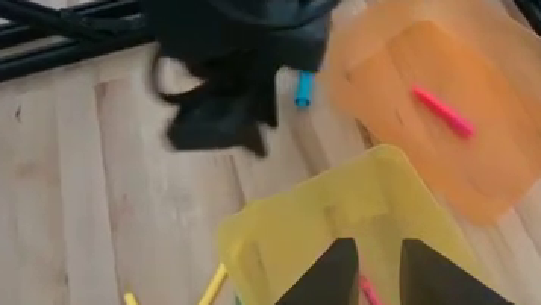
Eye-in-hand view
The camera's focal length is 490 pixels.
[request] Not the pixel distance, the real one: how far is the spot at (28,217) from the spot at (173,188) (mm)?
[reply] A string stretched from the spot at (28,217) to the spot at (173,188) would measure 152 millimeters.
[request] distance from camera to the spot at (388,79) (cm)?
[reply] In camera coordinates, the spot at (388,79) has a depth of 56.2 centimeters.
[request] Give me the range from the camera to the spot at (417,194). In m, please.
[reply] Relative to the camera, the spot at (417,194) sits at a depth of 0.446 meters.
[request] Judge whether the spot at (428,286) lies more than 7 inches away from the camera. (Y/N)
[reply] N
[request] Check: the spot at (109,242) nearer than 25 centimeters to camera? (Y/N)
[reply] N
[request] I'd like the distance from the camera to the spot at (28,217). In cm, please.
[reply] From the viewpoint of this photo, the spot at (28,217) is 54.1 centimeters away.
